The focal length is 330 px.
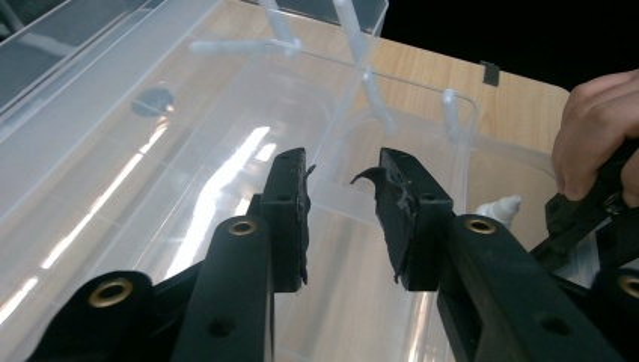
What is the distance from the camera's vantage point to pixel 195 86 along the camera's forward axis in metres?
0.414

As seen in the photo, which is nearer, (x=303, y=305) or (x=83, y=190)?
(x=303, y=305)

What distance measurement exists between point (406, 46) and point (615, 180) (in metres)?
0.372

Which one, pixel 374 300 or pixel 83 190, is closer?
pixel 374 300

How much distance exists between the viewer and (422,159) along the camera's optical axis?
0.375m

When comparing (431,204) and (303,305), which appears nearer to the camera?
(431,204)

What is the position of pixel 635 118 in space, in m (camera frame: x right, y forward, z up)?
(0.156, 0.160, 0.030)

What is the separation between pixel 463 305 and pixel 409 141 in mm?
335

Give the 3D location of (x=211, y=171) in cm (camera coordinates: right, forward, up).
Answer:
(-11.4, 34.9, 1.0)

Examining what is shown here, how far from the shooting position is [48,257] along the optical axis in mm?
290

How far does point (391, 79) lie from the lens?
44.5 centimetres

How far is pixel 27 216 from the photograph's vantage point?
309 millimetres

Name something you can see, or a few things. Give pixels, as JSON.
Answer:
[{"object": "clear box", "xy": [226, 151]}]

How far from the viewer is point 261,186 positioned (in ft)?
1.124

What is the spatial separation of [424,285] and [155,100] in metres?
0.406

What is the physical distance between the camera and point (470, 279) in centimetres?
6.3

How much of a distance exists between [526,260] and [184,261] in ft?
0.948

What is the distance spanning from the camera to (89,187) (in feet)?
1.080
